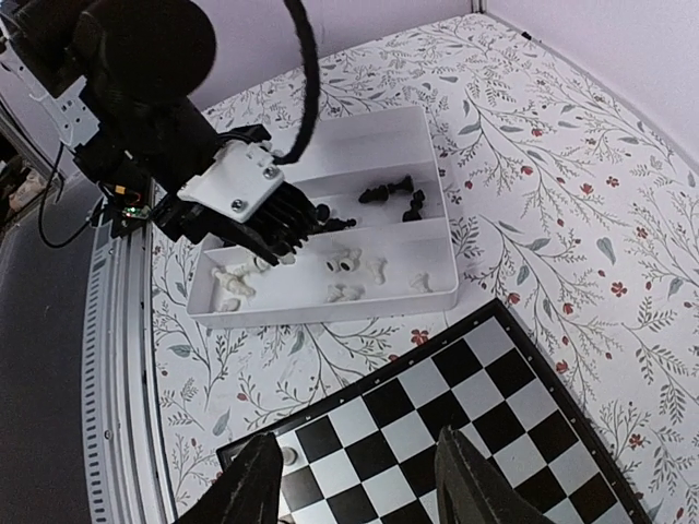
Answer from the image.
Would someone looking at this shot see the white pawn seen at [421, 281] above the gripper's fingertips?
yes
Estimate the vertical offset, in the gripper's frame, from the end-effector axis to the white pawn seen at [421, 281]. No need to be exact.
down: 7 cm
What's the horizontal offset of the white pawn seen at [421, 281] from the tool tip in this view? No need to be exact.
right: 6 cm
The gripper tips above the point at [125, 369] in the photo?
no
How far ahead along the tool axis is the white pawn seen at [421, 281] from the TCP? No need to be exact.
24 cm
